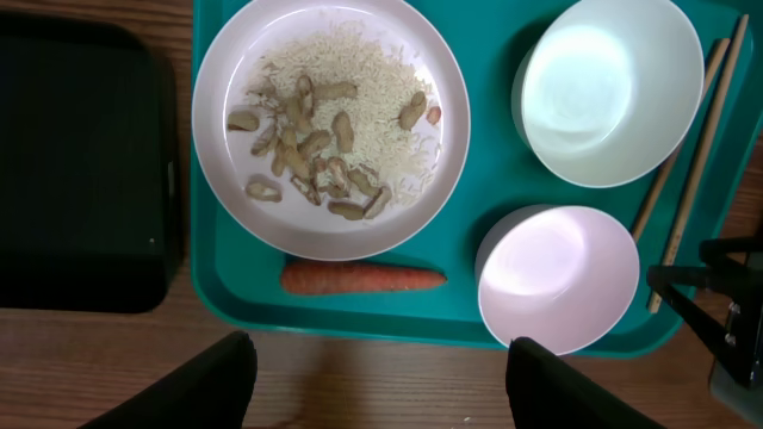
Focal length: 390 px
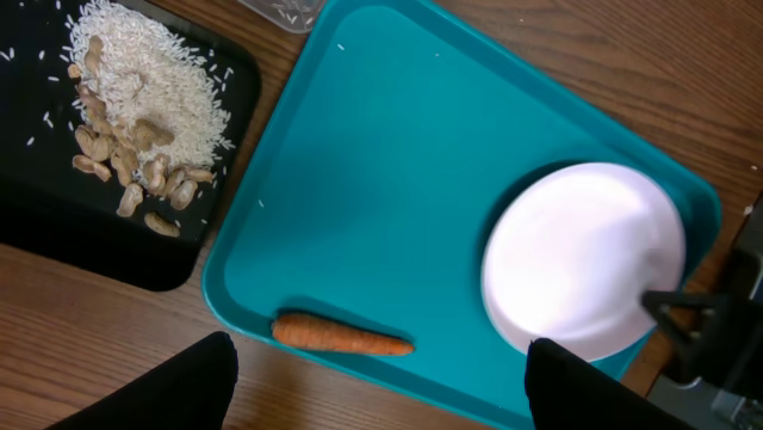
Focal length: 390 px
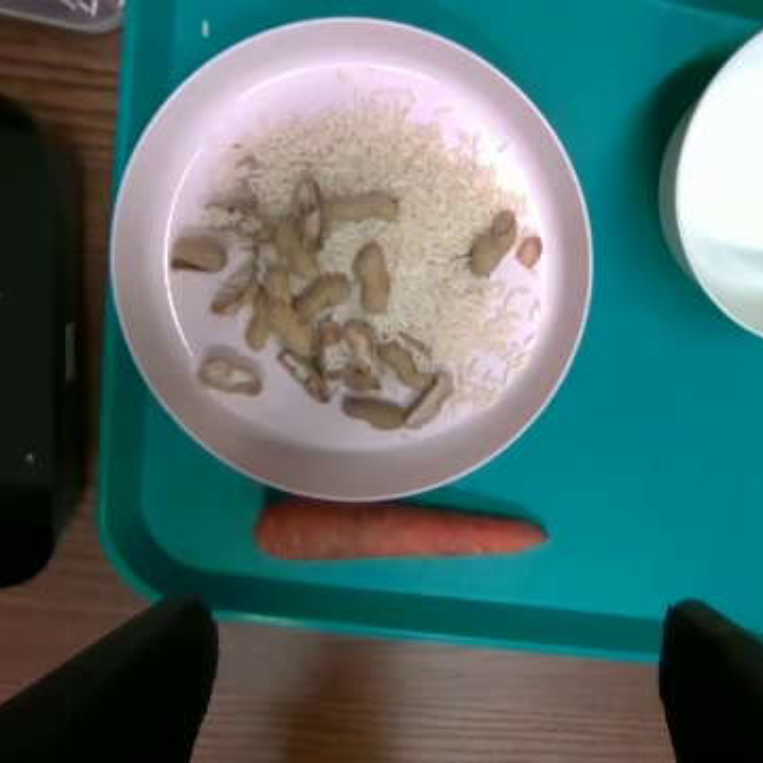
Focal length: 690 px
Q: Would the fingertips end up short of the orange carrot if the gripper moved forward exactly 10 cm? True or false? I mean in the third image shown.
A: True
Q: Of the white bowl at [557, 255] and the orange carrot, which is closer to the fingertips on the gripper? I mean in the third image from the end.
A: The orange carrot
